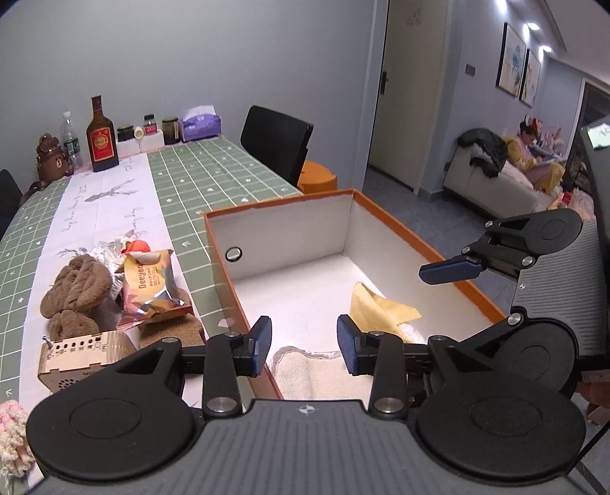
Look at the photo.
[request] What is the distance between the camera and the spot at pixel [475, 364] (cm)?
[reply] That's 7.7 cm.
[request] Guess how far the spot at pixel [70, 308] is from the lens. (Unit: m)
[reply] Estimated at 0.250 m.
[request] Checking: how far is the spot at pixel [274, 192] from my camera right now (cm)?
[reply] It's about 62.3 cm away.
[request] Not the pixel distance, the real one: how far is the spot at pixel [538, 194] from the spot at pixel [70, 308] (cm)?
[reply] The distance is about 270.8 cm.
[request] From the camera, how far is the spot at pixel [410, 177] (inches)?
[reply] 99.7 in, roughly.
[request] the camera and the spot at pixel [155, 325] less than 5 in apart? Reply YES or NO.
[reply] NO
